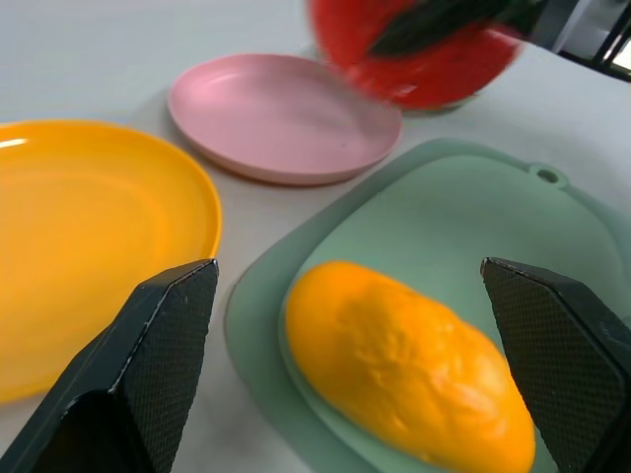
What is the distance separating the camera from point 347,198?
0.895 ft

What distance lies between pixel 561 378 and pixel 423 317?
2.84 inches

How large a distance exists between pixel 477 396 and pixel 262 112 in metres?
0.279

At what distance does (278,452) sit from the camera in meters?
0.154

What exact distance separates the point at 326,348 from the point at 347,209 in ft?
0.446

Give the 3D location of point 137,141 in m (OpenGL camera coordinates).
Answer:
(-0.121, 0.066, -0.263)

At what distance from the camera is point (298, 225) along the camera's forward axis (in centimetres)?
24.6

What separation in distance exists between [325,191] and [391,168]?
0.219 ft

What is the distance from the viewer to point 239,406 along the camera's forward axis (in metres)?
0.164

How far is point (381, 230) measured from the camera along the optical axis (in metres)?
0.250

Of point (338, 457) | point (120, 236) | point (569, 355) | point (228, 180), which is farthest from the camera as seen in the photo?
point (228, 180)

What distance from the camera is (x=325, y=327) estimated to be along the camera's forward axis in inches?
5.67

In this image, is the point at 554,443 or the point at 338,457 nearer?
the point at 554,443

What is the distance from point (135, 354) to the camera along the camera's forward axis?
0.060 metres

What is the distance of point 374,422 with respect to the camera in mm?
140

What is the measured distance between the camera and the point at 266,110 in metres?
0.337

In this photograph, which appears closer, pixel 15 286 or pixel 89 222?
pixel 15 286

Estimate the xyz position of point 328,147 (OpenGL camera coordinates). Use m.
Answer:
(0.010, 0.074, -0.315)

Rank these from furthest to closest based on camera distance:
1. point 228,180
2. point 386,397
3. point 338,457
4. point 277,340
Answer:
point 228,180 → point 277,340 → point 338,457 → point 386,397

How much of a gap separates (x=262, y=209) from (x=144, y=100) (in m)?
0.162

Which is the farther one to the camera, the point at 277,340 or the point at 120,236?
the point at 120,236

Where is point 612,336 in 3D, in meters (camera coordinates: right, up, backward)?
(0.048, -0.016, -0.062)

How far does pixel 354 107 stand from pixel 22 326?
0.982 feet
